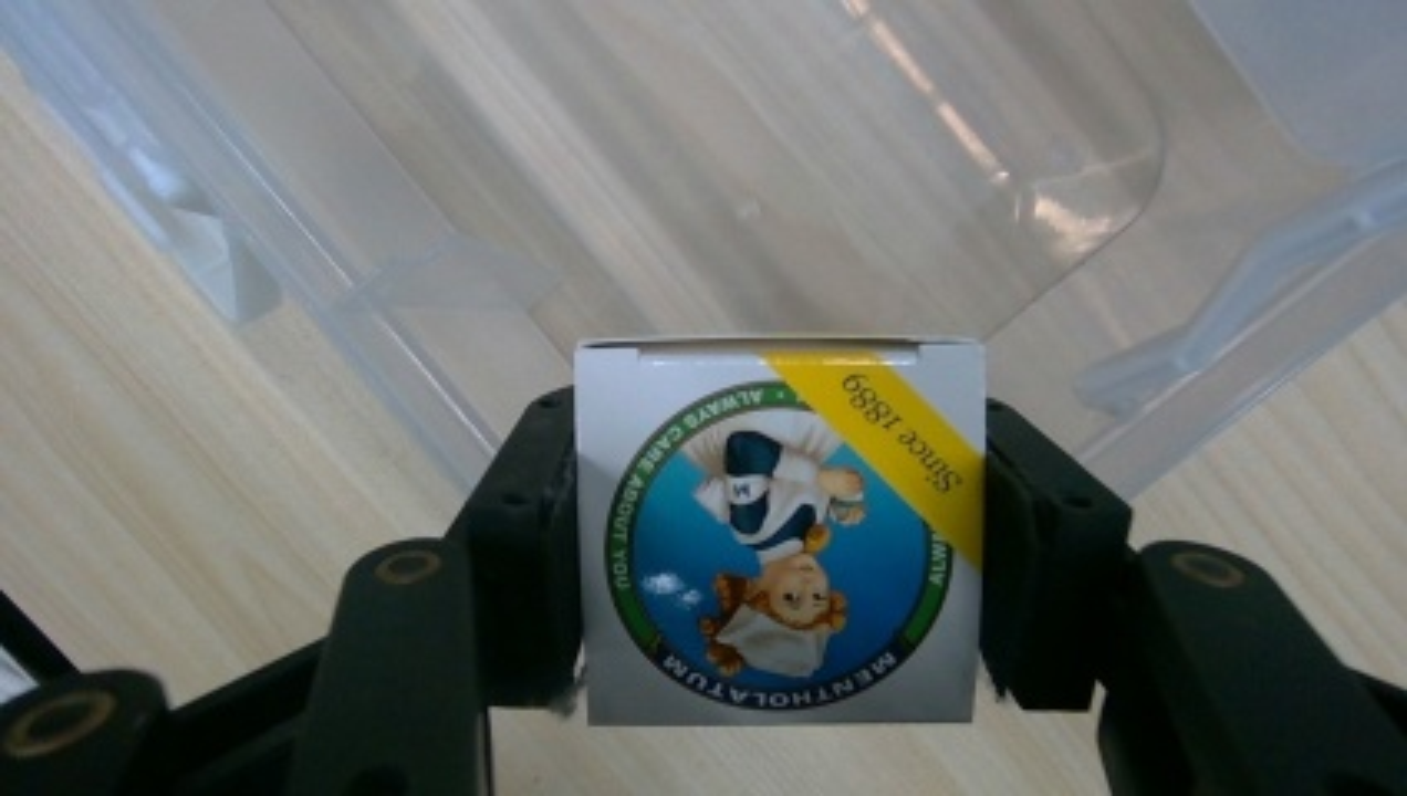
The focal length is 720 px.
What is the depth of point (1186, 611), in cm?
6.2
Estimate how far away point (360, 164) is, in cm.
20.3
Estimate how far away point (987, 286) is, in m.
0.211
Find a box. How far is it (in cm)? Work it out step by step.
Position in the image: (778, 456)
Endpoints: (582, 530), (980, 530)
Span in the image = 980 - 582 = 398 px
Physical span ≈ 4.5 cm
Depth = focal length × physical span / span in the image = 720 × 4.5 / 398 = 8.1 cm
